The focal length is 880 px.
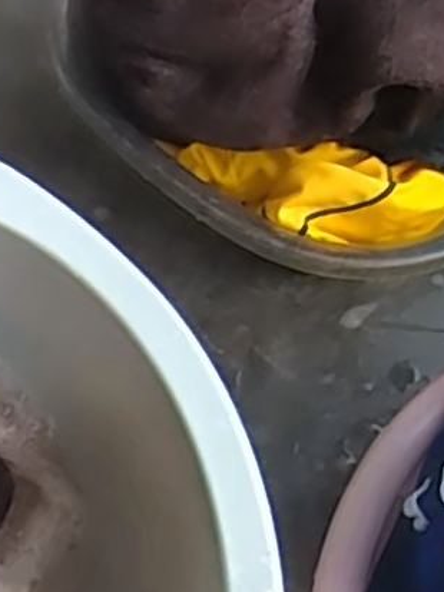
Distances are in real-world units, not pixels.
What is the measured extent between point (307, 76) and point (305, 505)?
23.3cm

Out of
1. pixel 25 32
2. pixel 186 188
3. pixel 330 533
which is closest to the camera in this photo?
pixel 330 533

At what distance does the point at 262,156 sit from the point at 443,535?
0.761 feet

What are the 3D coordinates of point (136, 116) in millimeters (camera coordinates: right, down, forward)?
(-46, -96, 468)

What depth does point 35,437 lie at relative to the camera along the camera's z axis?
0.467m

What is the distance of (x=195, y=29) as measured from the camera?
417 millimetres

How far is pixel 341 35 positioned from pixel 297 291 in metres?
0.177

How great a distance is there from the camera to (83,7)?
0.445 m

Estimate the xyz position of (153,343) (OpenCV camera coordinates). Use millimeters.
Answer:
(-27, 18, 344)

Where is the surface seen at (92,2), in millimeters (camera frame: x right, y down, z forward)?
(-66, -149, 440)

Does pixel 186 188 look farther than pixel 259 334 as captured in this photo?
No

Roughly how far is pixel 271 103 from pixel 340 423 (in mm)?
193

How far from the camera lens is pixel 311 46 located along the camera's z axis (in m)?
0.432

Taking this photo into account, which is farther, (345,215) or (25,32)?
(25,32)

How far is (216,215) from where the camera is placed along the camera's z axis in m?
0.453

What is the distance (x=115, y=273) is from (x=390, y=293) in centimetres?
25.8

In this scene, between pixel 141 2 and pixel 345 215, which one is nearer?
pixel 141 2

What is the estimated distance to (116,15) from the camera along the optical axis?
1.416 ft

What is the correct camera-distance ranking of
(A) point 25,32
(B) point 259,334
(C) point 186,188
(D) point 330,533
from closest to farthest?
(D) point 330,533 < (C) point 186,188 < (B) point 259,334 < (A) point 25,32

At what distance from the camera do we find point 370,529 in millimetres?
401

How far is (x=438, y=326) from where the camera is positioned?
549 millimetres

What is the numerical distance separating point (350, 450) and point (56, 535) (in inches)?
6.80

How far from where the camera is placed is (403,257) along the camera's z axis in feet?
1.486
